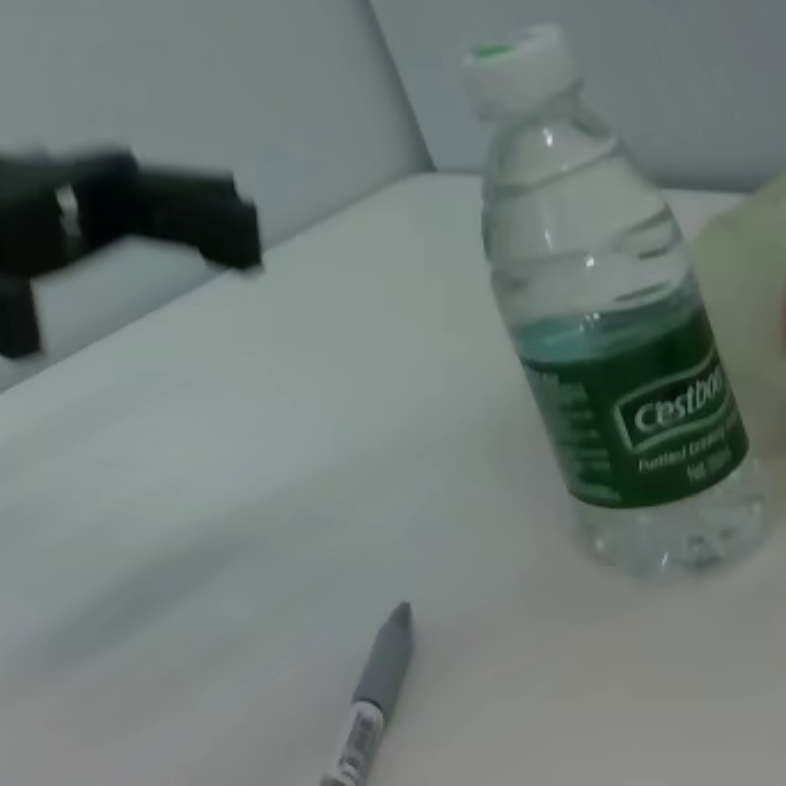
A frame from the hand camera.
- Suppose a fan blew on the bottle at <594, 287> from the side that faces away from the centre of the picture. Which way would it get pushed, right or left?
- Left
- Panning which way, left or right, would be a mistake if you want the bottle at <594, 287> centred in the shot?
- Left
